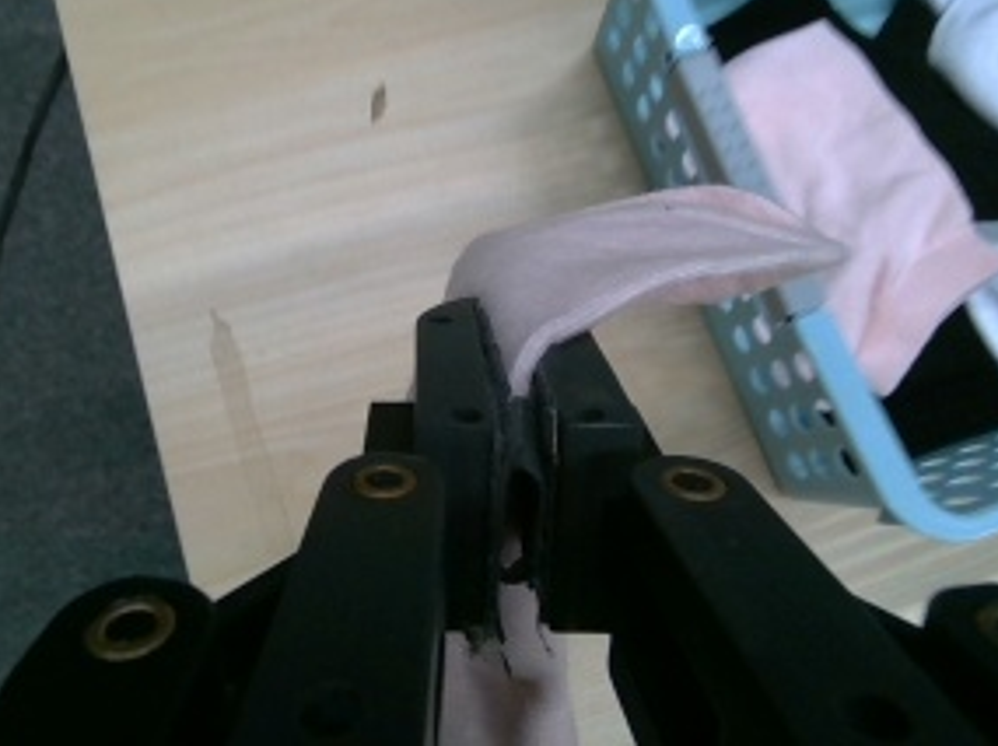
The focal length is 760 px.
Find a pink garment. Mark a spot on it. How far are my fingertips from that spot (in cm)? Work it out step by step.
Where the fingertips would meet: at (495, 376), depth: about 11.4 cm
Pink garment: at (859, 176), depth: about 27.1 cm
Forward = object depth - fingertip depth = 27.1 - 11.4 = 15.7 cm
Right of the fingertips: about 14.4 cm
Down from the fingertips: about -6.1 cm
Straight-line distance = sqrt(forward^2 + right^2 + down^2) = sqrt(15.7^2 + 14.4^2 + (-6.1)^2) = 22.2 cm
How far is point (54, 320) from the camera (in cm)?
91.6
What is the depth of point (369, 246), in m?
0.285
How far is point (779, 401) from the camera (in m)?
0.247
